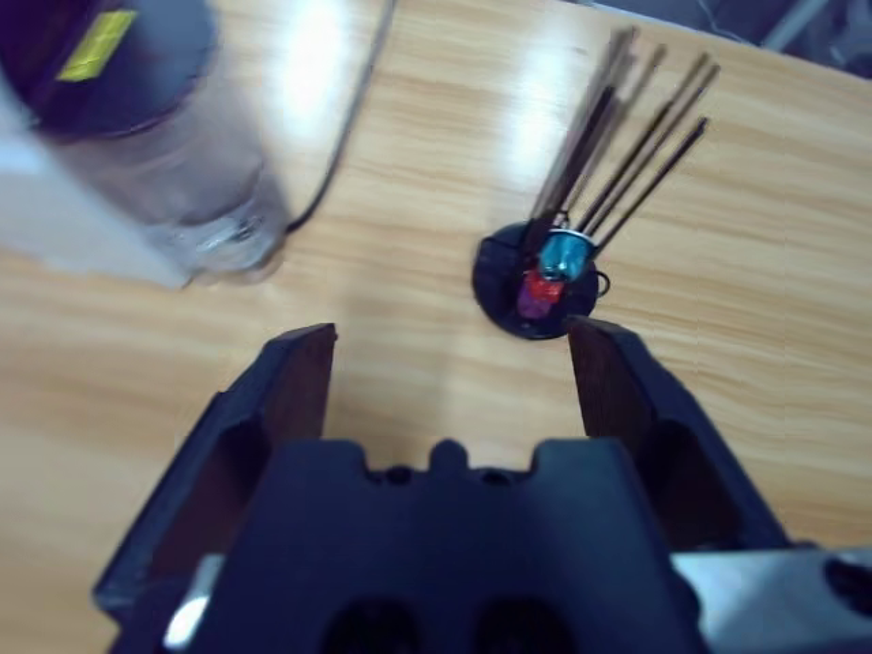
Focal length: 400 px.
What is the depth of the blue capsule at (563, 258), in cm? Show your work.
True span ≈ 3.2 cm
Edge pixels: (552, 281), (576, 232)
Span in pixels = sqrt((576 - 552)^2 + (281 - 232)^2) = 55 px
Depth = focal length * true span / span in pixels = 400 * 3.2 / 55 = 23.3 cm
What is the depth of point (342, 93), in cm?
39.9
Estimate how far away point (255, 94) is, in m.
0.390
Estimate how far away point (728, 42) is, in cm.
46.1
